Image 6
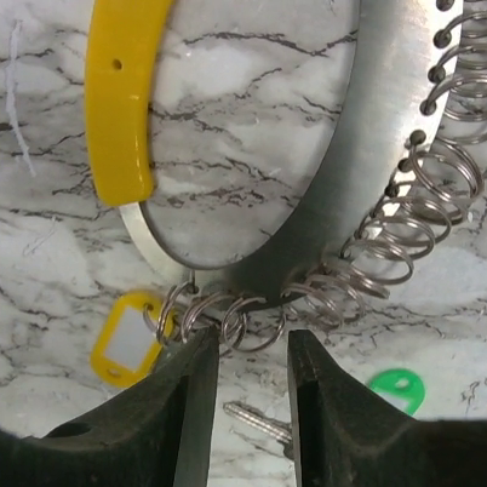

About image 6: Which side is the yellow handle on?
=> left
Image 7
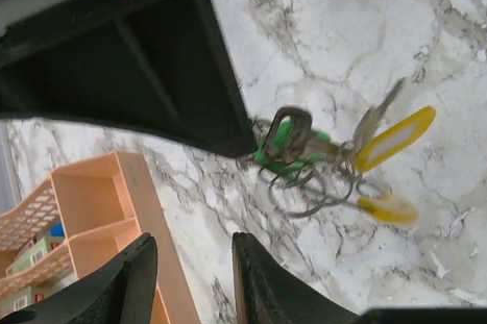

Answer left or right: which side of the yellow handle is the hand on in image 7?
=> left
